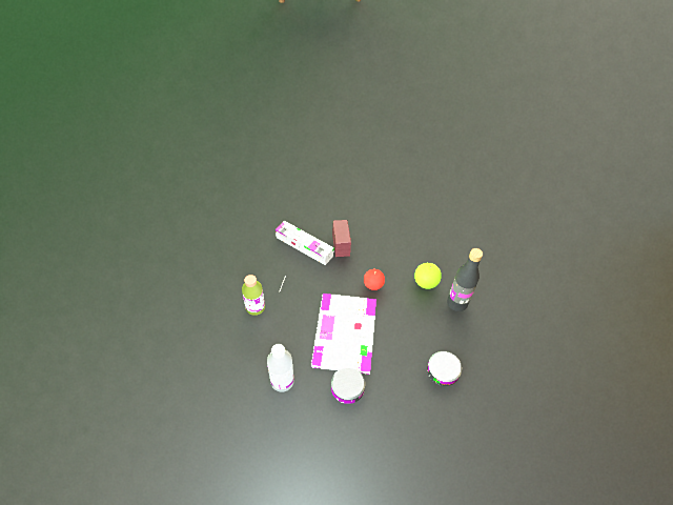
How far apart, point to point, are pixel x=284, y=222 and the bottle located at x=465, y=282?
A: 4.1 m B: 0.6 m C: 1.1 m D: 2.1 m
B
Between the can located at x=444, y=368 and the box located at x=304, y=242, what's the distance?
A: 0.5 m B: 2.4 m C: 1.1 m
A
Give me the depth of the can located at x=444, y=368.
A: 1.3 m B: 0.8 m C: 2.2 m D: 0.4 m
A
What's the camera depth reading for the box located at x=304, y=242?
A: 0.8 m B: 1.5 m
B
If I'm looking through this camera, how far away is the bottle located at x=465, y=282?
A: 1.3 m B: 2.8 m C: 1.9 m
A
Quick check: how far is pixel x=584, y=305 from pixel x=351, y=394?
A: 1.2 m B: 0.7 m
B
